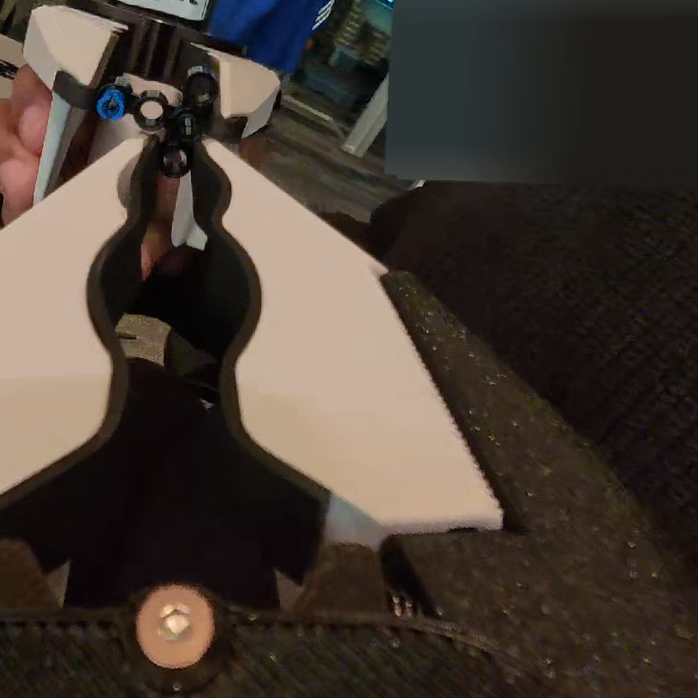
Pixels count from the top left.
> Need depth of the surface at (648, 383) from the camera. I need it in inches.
Roughly 8.1 in.
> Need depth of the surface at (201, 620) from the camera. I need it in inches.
Roughly 2.3 in.
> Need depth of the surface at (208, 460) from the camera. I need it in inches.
Roughly 9.7 in.
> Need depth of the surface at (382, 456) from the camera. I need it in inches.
Roughly 3.0 in.
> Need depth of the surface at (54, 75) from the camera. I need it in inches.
Roughly 5.1 in.
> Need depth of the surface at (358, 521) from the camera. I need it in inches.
Roughly 2.8 in.
